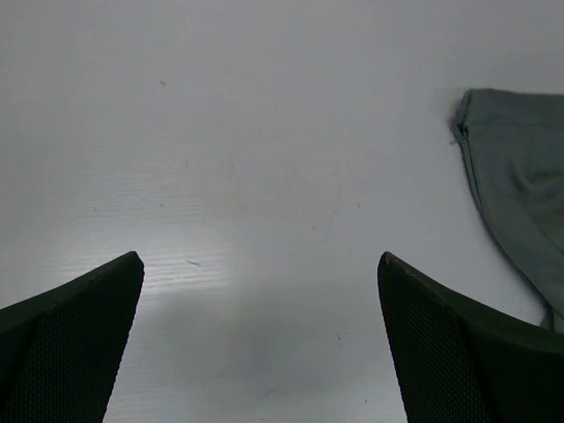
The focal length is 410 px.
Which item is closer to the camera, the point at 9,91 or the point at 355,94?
the point at 9,91

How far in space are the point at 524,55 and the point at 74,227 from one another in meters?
0.518

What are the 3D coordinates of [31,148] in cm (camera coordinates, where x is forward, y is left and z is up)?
(33.1, 20.8, 5.2)

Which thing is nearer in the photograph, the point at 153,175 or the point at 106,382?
the point at 106,382

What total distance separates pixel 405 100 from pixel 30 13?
364mm

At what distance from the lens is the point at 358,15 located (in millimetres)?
434

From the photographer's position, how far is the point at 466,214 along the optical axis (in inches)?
16.49

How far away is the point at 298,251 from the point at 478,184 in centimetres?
20.3

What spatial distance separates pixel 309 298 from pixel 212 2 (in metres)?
0.298

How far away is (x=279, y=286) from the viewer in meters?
0.359

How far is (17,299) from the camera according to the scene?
0.308 meters

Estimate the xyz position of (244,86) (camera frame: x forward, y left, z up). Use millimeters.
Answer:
(387, 36, 119)

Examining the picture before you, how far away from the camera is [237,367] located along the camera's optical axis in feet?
1.109

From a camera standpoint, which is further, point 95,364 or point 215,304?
point 215,304

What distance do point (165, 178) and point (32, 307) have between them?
269 mm

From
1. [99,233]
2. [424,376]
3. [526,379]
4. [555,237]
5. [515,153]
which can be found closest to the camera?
[526,379]

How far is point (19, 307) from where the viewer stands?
0.093m

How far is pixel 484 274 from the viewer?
1.348 feet

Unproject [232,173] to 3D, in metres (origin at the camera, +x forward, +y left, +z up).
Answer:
(0.368, 0.045, 0.034)

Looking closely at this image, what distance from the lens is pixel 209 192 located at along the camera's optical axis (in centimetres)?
36.0

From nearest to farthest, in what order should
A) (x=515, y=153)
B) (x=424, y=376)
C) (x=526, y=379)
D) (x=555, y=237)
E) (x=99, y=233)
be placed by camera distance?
(x=526, y=379) < (x=424, y=376) < (x=99, y=233) < (x=555, y=237) < (x=515, y=153)

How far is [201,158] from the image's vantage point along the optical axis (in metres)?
0.364

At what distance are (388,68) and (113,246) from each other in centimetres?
32.3
